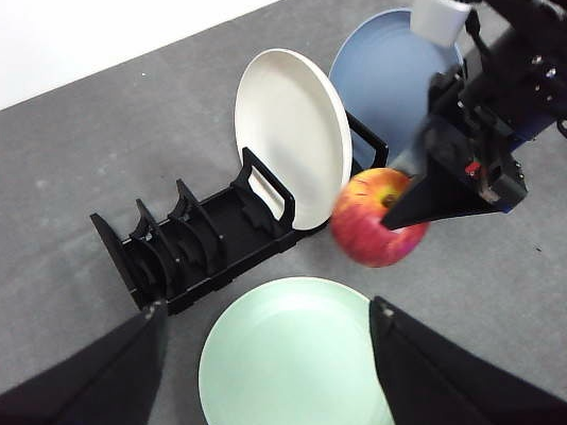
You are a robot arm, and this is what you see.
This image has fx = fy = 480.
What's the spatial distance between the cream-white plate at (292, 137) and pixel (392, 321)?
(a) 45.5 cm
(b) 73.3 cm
a
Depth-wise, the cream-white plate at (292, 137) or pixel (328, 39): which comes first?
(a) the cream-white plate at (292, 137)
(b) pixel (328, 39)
a
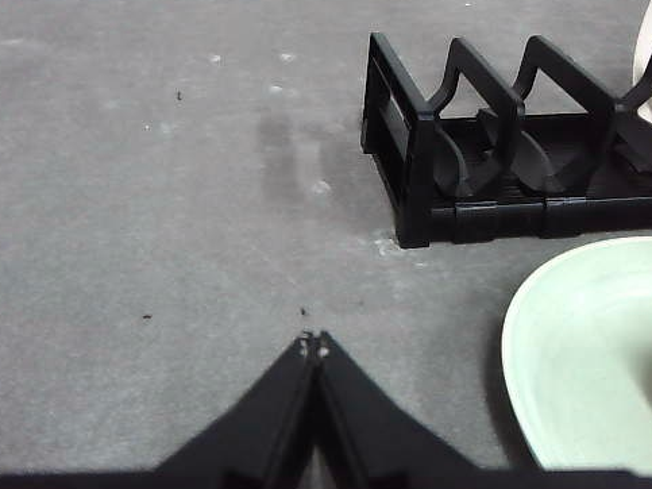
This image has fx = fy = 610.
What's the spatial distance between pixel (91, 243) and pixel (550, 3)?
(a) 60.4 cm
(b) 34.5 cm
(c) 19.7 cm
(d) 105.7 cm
a
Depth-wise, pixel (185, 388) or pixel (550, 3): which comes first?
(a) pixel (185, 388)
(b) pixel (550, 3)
a
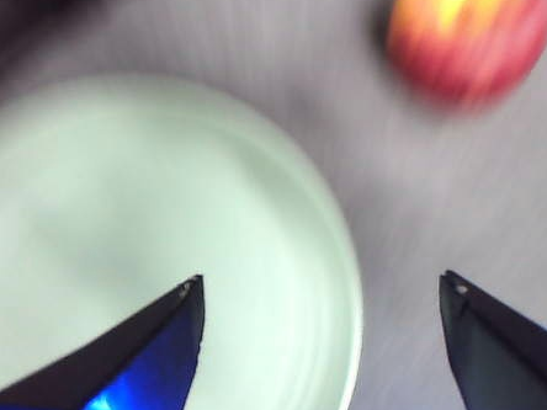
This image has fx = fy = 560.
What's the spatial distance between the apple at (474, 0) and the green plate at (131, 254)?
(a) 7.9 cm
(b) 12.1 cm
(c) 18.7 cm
c
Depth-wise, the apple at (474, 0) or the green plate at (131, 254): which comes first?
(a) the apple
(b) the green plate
a
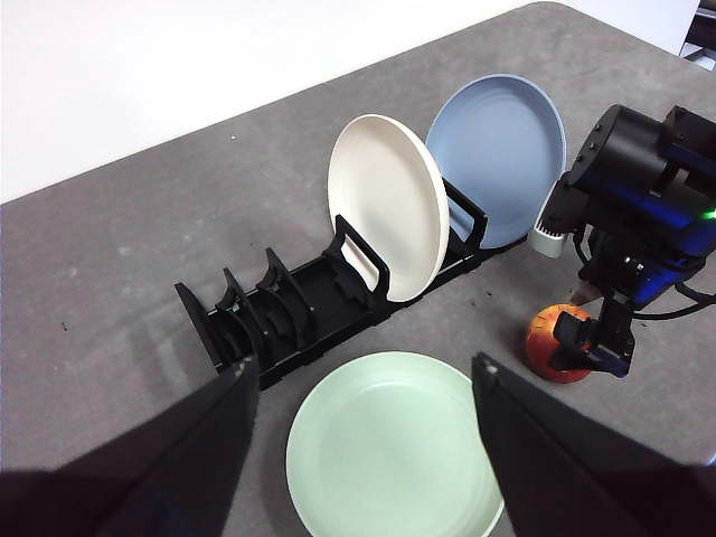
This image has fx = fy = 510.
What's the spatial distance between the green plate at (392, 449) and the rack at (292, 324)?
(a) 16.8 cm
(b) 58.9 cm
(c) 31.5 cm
a
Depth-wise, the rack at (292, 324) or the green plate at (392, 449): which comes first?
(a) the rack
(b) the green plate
b
